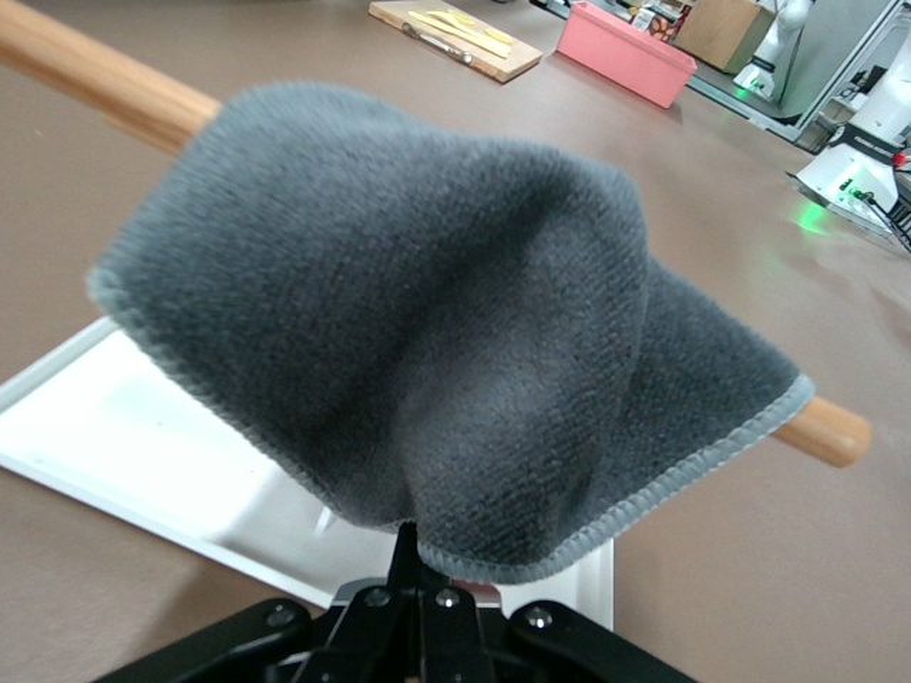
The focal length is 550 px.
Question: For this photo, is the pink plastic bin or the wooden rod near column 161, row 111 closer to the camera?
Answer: The wooden rod

